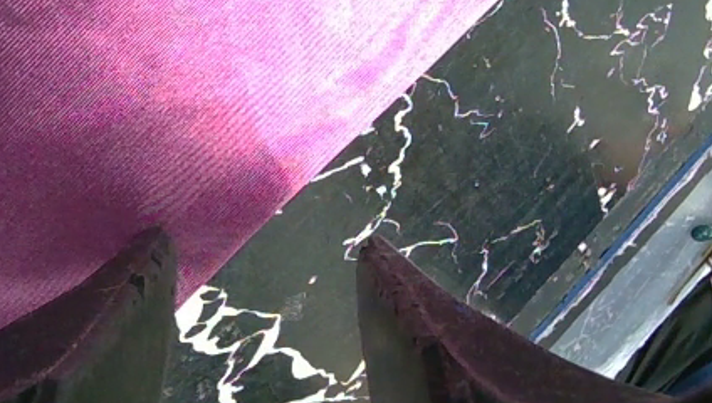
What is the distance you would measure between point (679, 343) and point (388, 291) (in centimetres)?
108.1

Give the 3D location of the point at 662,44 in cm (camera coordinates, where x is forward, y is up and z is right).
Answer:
(28.5, 6.0, 11.5)

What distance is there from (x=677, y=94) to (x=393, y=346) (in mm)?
285

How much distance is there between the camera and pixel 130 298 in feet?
0.34

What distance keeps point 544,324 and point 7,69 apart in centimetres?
39.6

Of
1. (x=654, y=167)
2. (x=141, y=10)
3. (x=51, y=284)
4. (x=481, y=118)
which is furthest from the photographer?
(x=654, y=167)

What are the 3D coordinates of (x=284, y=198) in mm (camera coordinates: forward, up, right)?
(158, 1, -16)

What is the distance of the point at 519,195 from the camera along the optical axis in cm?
28.0

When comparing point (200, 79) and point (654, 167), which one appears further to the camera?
point (654, 167)

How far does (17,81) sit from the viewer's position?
0.10 m

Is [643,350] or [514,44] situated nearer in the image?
[514,44]

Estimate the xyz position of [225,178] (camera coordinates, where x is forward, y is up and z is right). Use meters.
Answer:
(0.142, 0.005, -0.026)

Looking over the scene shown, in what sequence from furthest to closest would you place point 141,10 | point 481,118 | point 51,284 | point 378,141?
point 481,118, point 378,141, point 51,284, point 141,10

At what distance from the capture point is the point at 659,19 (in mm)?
268

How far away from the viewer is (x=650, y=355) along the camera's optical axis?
1087 millimetres

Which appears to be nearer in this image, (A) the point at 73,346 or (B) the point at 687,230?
(A) the point at 73,346

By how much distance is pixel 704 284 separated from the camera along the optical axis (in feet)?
3.54

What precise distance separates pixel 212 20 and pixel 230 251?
0.06 metres

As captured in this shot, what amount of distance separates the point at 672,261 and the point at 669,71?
0.37 metres

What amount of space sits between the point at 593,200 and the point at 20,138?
0.30 metres

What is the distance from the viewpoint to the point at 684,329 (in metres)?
1.08

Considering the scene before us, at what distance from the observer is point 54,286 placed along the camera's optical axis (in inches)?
5.22

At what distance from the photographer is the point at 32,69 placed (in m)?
0.10
